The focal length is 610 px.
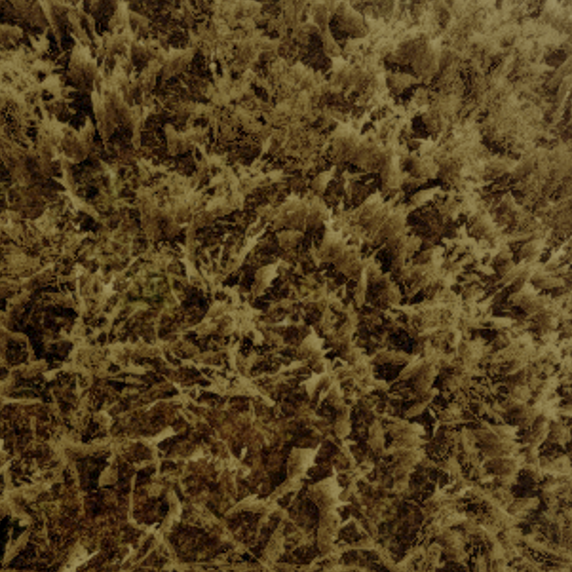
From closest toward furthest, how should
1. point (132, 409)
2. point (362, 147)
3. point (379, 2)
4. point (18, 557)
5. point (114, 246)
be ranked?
point (18, 557) < point (132, 409) < point (114, 246) < point (362, 147) < point (379, 2)

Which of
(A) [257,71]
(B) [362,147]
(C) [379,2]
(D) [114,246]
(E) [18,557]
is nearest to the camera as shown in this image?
(E) [18,557]

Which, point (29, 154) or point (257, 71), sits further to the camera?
point (257, 71)

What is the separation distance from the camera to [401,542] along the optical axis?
3.02 m

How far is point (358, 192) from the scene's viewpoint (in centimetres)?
366

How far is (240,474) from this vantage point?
3.02m

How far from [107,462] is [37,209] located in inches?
51.1

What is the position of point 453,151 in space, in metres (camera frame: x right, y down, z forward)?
(1.02, -0.82, 3.49)

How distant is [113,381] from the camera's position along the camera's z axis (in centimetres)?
308

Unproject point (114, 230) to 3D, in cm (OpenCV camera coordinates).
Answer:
(-84, -30, 333)

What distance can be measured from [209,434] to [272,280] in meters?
0.84

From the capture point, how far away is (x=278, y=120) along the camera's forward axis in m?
3.49

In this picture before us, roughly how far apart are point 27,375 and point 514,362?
94.3 inches

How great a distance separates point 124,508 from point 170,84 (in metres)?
2.30

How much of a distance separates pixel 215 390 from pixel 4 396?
829 millimetres

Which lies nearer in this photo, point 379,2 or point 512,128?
point 512,128

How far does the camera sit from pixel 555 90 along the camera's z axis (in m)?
4.29

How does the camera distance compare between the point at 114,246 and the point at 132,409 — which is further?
the point at 114,246

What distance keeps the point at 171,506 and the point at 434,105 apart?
2.67m

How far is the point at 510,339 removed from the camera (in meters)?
3.18

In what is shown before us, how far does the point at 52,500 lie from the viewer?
288 centimetres

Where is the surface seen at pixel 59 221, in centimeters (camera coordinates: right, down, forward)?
(-110, -35, 330)

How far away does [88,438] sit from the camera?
9.78 feet
